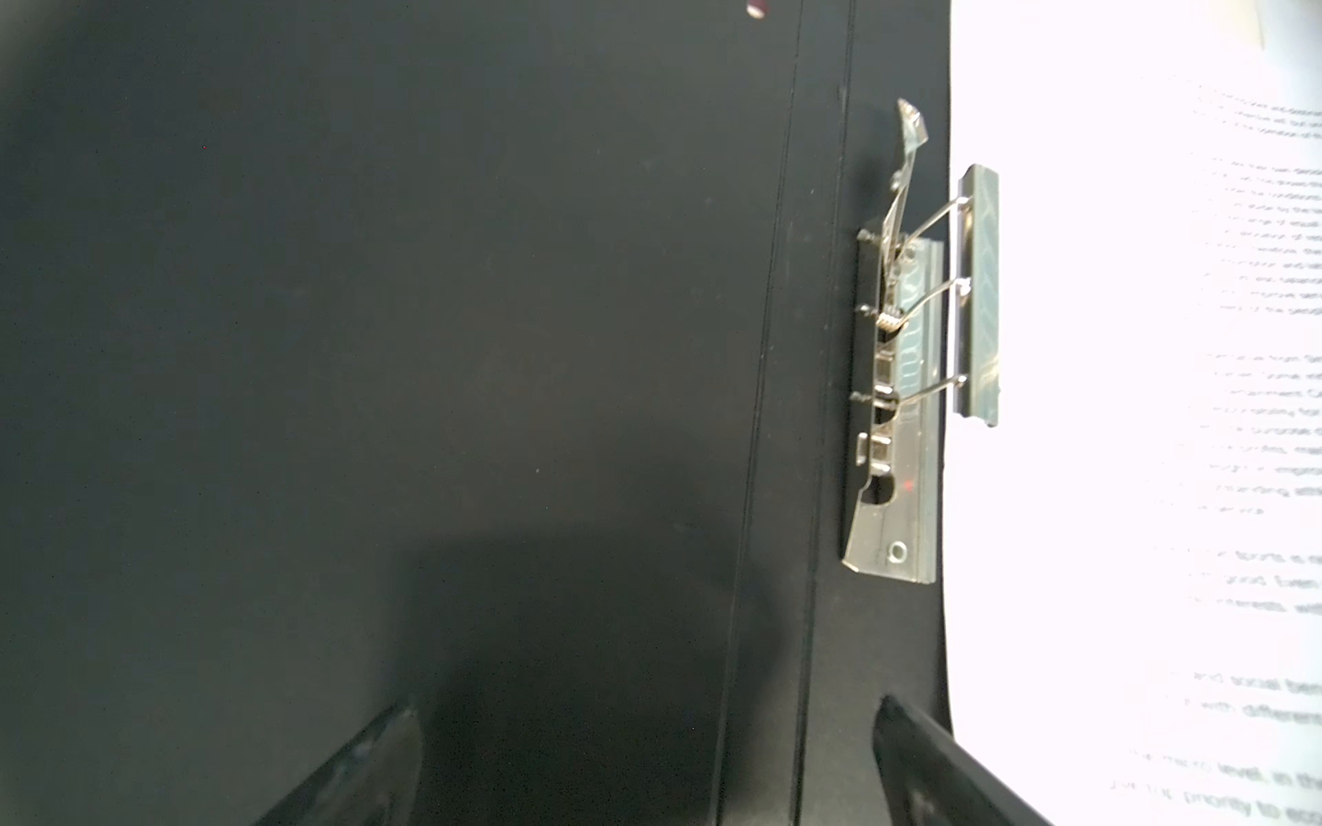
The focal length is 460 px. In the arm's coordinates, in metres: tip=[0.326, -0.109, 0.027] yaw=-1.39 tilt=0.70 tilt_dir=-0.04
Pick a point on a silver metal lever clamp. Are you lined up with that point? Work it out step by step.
Silver metal lever clamp: pixel (900, 400)
Spot straight below the gripper: (626, 693)
Offset right in the picture: about 0.078 m
Offset up in the picture: about 0.069 m
Picture right, in the arm's axes = (cos(yaw), sin(yaw)) = (cos(-1.39), sin(-1.39)) = (0.180, -0.984)
Picture up, in the arm's axes = (-sin(yaw), cos(yaw)) = (0.984, 0.180)
Move = offset right * picture right + offset up * picture up = 0.078 * (0.180, -0.984) + 0.069 * (0.984, 0.180) = (0.082, -0.064) m
Target = tip + move = (0.326, -0.109) + (0.082, -0.064) = (0.408, -0.173) m
Length of the move = sqrt(0.082^2 + (-0.064)^2) = 0.104 m
Lined up (within 0.02 m)? 0.104 >= 0.02, so no
